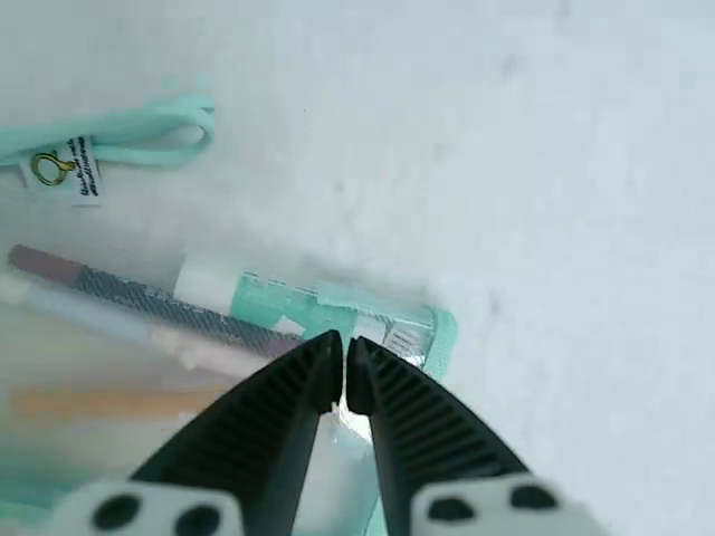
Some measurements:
The surface at x=390, y=76 lies at a distance from the surface at x=334, y=123 of about 31 millimeters.
The distance between the lens and the surface at x=298, y=261 is 216 millimeters.
From the surface at x=403, y=77 to the surface at x=343, y=214 it is 63 millimeters.
The photo places the surface at x=403, y=77 at a depth of 214 millimeters.
Seen from the camera, the surface at x=661, y=66 lies at a depth of 224 millimeters.
The surface at x=343, y=214 is at a depth of 217 millimeters.
The surface at x=390, y=76 sits 213 millimeters from the camera.
A straight line from the surface at x=135, y=217 to the surface at x=661, y=66 would be 236 millimeters long.
